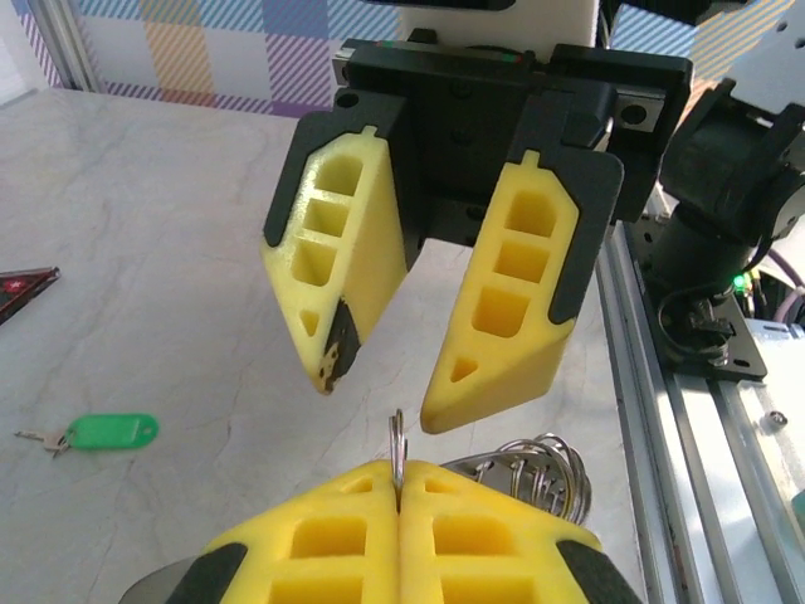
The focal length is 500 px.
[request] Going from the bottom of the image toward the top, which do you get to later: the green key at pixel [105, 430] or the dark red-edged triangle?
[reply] the dark red-edged triangle
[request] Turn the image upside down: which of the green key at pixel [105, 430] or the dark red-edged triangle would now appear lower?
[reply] the dark red-edged triangle
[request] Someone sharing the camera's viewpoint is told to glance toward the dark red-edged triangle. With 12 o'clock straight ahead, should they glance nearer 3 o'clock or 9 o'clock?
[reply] 9 o'clock
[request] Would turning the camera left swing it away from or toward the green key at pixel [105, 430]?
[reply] toward
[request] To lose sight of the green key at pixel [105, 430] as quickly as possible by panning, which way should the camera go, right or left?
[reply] right
